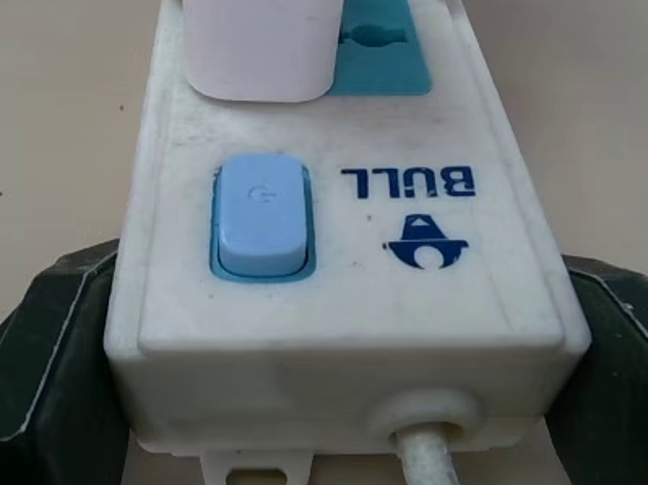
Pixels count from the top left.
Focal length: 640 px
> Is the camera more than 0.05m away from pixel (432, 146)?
yes
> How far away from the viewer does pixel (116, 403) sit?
0.075m
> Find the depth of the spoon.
can't see any spoon
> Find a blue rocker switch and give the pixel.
(260, 216)
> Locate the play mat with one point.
no play mat in view
